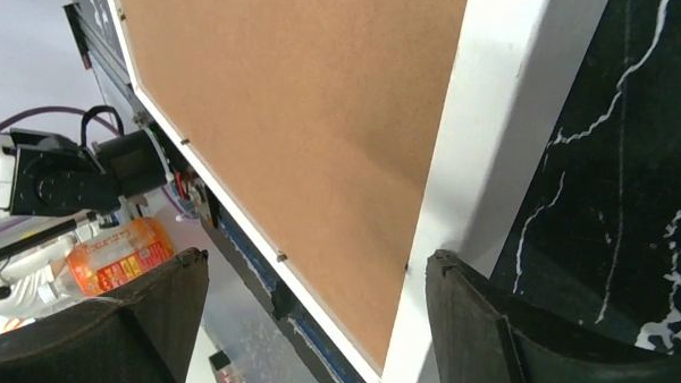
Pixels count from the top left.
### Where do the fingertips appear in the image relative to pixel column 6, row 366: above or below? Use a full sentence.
The fingertips appear above pixel column 6, row 366 in the image.

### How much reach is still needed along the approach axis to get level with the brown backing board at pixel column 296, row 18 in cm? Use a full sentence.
The axial distance from the jaws to the brown backing board at pixel column 296, row 18 is 8.4 centimeters.

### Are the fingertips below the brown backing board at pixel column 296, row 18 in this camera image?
Yes.

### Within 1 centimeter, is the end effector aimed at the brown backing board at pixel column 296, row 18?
no

